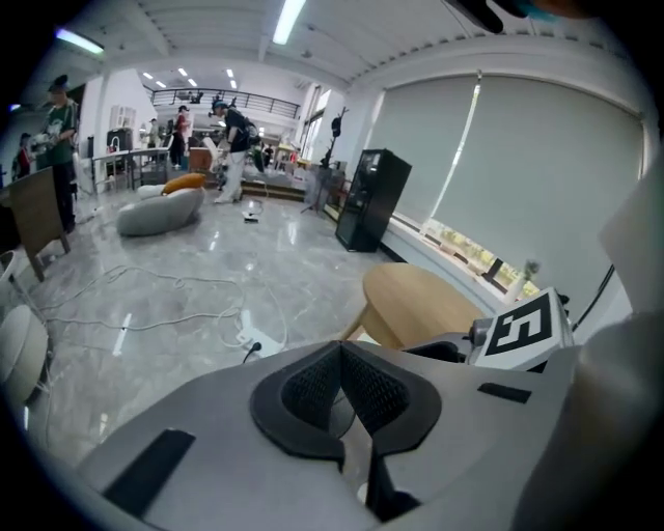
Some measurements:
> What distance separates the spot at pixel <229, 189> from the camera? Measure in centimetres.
Roughly 180.0 cm
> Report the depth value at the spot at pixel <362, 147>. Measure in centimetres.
Roughly 239.1 cm
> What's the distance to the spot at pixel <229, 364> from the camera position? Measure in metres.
Roughly 0.481 m
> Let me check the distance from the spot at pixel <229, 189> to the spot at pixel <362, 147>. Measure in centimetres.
Roughly 226.0 cm
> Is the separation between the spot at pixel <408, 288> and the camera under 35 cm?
Nope
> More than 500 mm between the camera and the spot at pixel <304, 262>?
Yep
